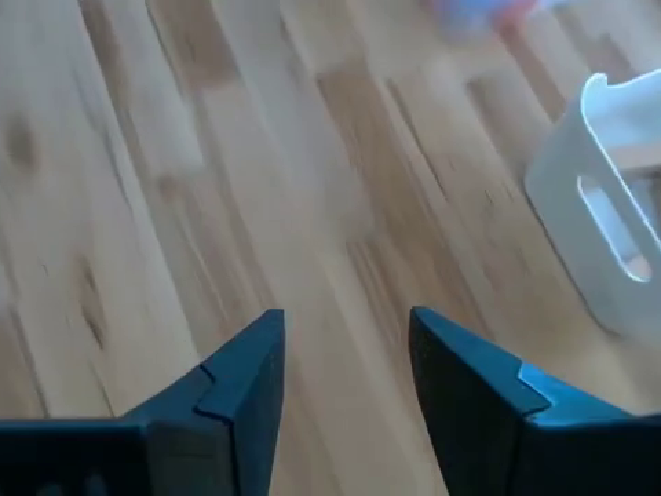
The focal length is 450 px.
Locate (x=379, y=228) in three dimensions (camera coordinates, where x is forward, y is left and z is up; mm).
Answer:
(283, -30, 12)

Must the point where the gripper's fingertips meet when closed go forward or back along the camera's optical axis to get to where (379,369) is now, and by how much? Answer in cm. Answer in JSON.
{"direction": "forward", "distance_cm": 15.4}

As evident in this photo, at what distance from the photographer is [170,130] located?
290 mm

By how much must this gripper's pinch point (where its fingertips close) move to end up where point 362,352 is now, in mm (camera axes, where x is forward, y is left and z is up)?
(155, -13, -42)

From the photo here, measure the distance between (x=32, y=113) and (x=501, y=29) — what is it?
12.91 inches

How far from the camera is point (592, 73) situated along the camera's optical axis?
1.037 feet

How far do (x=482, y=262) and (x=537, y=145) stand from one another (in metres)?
0.091

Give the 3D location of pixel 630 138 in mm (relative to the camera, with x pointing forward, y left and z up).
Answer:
(301, -197, 72)

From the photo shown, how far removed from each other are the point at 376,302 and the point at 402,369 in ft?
0.138

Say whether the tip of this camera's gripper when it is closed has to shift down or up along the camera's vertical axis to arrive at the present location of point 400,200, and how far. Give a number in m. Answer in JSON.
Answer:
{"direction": "up", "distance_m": 0.049}

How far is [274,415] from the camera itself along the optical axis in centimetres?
8.8

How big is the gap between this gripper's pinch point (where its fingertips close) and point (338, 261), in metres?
0.167

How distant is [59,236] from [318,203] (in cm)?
16.3

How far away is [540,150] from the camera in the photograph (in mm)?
274

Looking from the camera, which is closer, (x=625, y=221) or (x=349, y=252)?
(x=625, y=221)

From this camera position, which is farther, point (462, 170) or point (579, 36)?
point (579, 36)

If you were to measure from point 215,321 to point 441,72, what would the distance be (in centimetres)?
22.4

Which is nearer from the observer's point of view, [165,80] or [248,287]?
[248,287]

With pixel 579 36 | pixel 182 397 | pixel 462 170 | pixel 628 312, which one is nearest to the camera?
pixel 182 397

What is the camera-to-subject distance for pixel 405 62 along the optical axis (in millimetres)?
311

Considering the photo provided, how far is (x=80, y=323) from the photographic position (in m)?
0.259

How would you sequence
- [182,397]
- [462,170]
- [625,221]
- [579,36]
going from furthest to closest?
[579,36] → [462,170] → [625,221] → [182,397]

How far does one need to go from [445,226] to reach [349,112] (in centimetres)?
9.9

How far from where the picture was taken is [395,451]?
253mm

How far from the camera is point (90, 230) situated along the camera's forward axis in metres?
0.271

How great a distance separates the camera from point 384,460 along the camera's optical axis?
0.252 meters

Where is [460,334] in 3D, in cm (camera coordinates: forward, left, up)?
(9.0, -2.6, -1.7)
